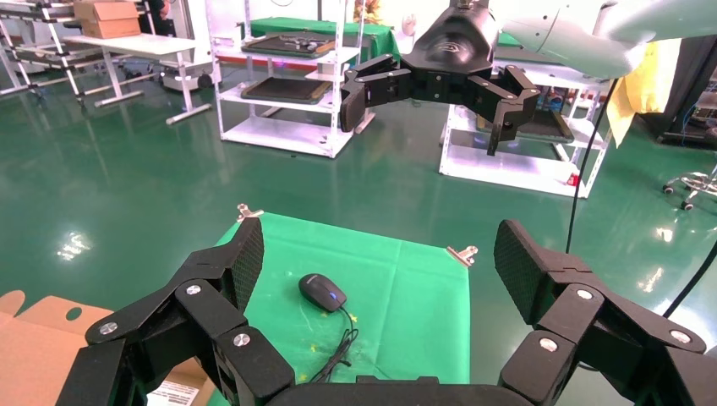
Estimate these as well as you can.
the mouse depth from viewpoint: 72.5 centimetres
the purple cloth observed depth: Not in frame
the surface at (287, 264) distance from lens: 82.0 centimetres
